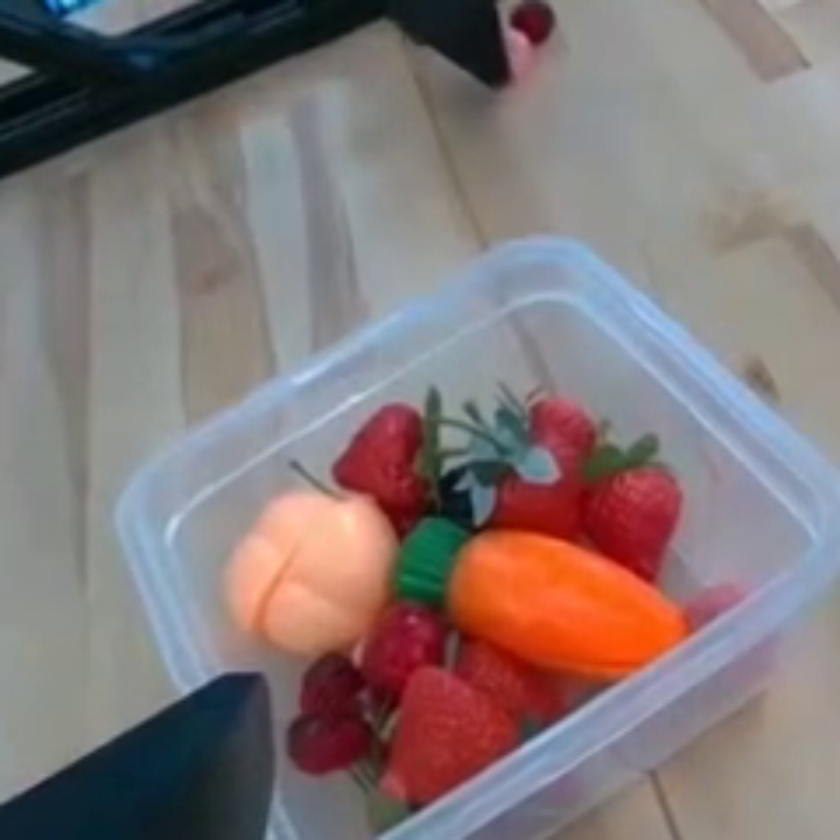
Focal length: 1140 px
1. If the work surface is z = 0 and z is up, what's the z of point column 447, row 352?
approx. 1.9 inches
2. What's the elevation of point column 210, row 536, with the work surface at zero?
approx. 1.8 inches
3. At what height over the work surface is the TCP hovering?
approx. 7.6 inches
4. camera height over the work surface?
approx. 11.4 inches
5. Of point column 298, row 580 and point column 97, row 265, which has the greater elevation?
point column 298, row 580
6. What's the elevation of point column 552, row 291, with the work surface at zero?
approx. 2.2 inches
